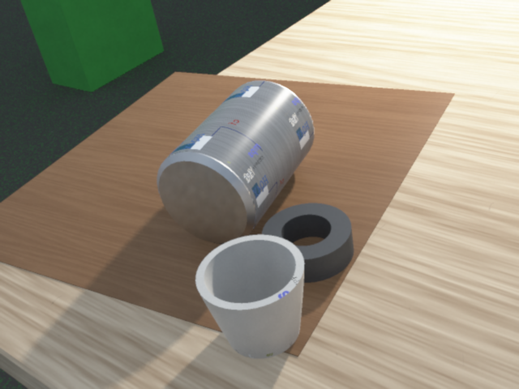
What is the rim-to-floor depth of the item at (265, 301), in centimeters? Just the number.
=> 4.3
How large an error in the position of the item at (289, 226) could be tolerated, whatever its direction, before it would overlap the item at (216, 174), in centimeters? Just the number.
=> 0.5
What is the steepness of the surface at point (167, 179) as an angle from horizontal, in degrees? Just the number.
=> 90
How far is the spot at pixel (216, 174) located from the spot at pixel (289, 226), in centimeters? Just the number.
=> 6.1
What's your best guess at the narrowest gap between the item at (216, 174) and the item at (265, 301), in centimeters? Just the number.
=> 3.8
